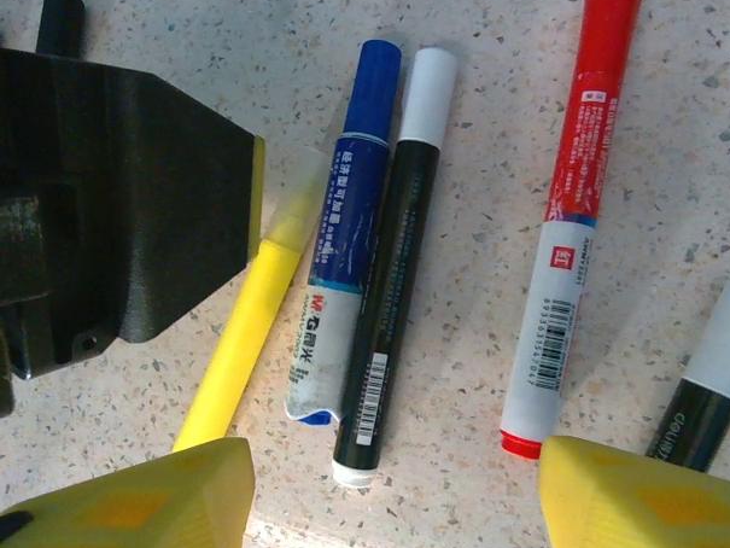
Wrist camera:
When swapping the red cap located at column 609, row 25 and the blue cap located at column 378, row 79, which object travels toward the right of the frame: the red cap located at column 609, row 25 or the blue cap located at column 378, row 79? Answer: the blue cap
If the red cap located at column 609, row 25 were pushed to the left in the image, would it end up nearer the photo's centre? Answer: yes
